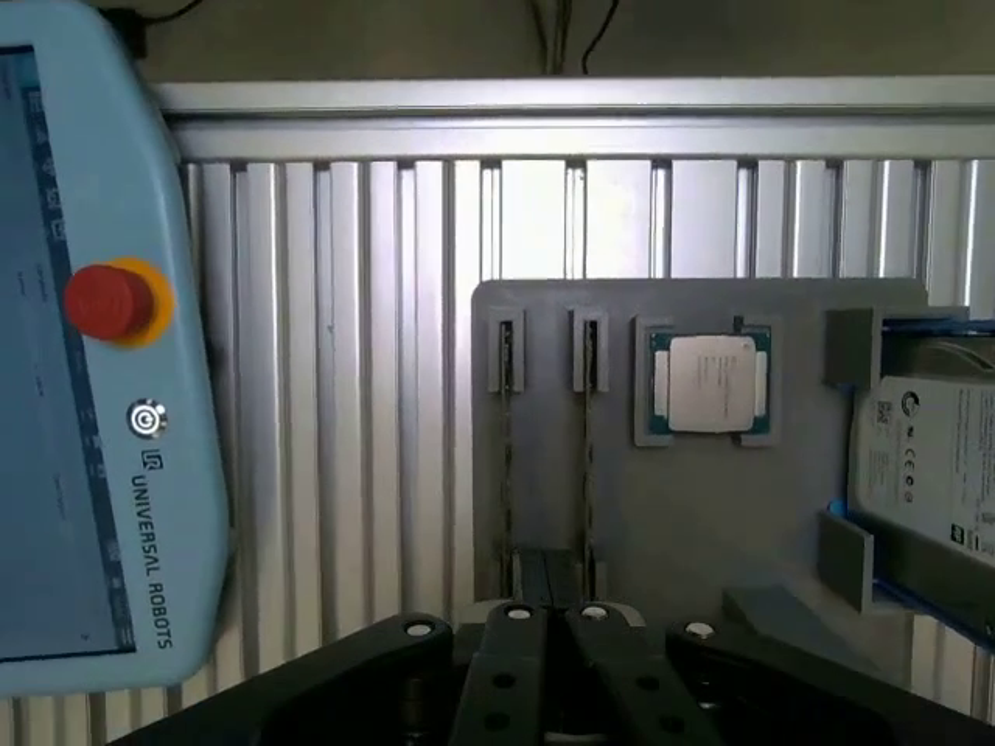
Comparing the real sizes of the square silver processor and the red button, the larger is the square silver processor.
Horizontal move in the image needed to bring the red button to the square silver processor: right.
